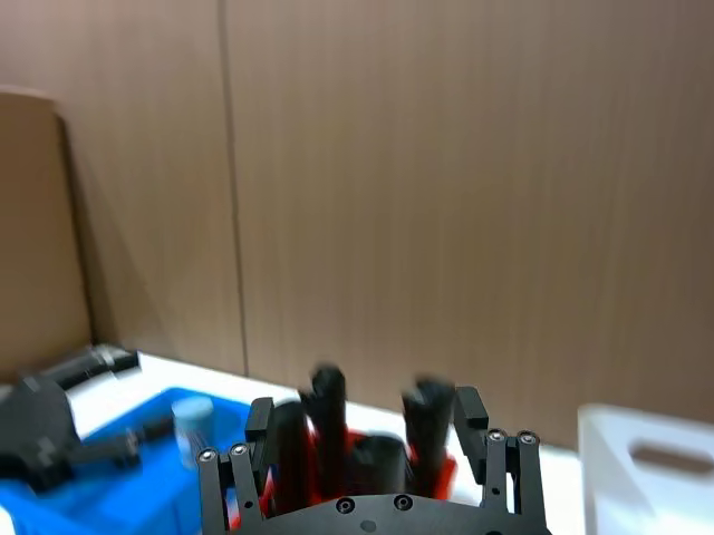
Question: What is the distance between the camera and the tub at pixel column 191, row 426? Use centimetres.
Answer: around 54.4 centimetres

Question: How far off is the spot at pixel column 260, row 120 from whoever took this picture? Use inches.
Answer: around 26.8 inches

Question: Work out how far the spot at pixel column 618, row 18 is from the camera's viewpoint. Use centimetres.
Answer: around 47.4 centimetres

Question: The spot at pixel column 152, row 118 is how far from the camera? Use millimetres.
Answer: around 761 millimetres

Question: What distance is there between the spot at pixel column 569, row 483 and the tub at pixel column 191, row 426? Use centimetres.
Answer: around 47.9 centimetres

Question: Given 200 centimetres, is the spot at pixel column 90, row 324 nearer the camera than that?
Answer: yep

